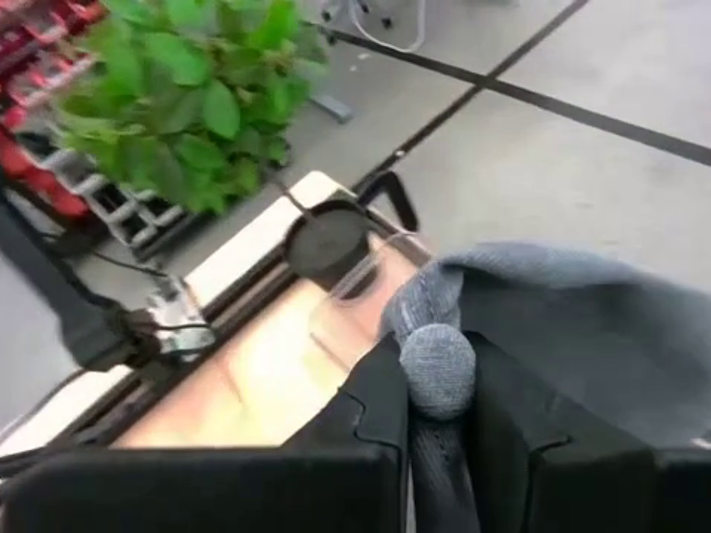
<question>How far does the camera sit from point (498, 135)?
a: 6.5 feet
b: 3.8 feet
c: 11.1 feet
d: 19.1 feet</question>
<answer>a</answer>
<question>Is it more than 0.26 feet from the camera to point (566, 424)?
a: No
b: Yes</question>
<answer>a</answer>
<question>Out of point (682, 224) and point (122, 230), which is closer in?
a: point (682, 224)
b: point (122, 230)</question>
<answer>a</answer>
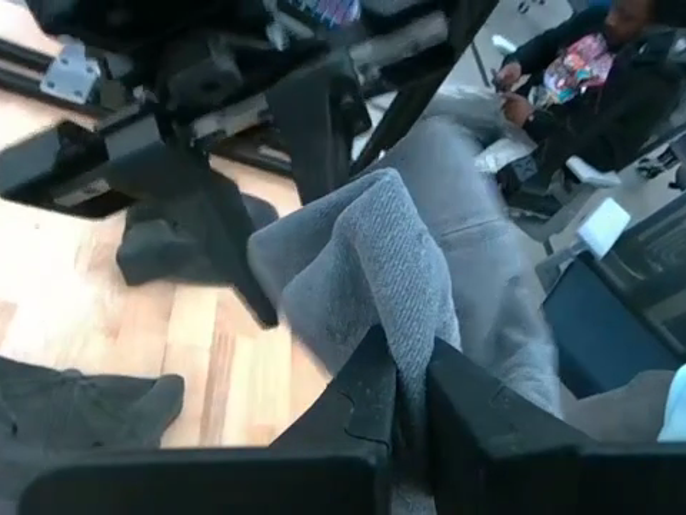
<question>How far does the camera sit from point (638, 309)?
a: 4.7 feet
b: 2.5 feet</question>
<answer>a</answer>
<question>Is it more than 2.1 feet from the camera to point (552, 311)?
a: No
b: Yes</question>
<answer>b</answer>
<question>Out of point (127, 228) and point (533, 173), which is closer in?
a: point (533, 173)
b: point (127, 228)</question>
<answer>b</answer>
